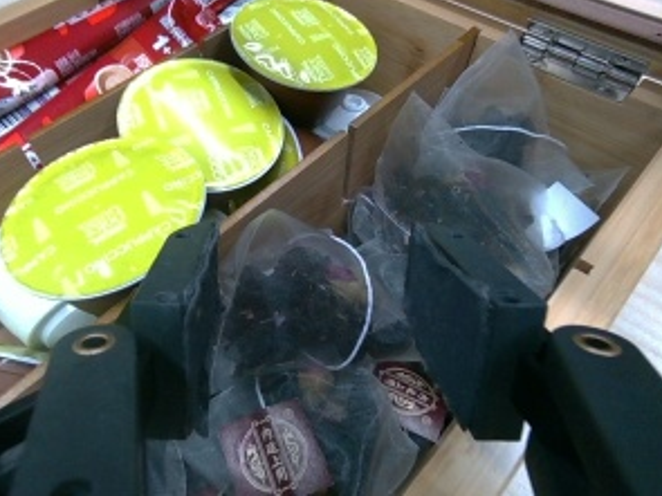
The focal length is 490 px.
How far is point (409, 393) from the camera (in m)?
0.124
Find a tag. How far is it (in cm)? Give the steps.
Location: (272, 454)
Edges: (229, 470), (314, 442)
Size in pixels = √((314 - 229)² + (470 - 442)²) = 89 px
True size ≈ 1.9 cm
Distance from the camera = focal length × true size / size in pixels = 490 × 1.9 / 89 = 10.5 cm
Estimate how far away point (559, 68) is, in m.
0.158
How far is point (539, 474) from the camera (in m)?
0.064
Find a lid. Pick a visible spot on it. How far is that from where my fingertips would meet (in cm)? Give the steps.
Where the fingertips would meet: at (309, 254), depth ≈ 11.2 cm
Lid: at (95, 212), depth ≈ 12.0 cm
Ahead = object depth - fingertip depth = 12.0 - 11.2 = 0.8 cm
Right of the fingertips ≈ -5.2 cm
Down from the fingertips ≈ -1.0 cm
Distance = √(ahead² + right² + down²) = √(0.8² + (-5.2)² + (-1.0)²) = 5.4 cm
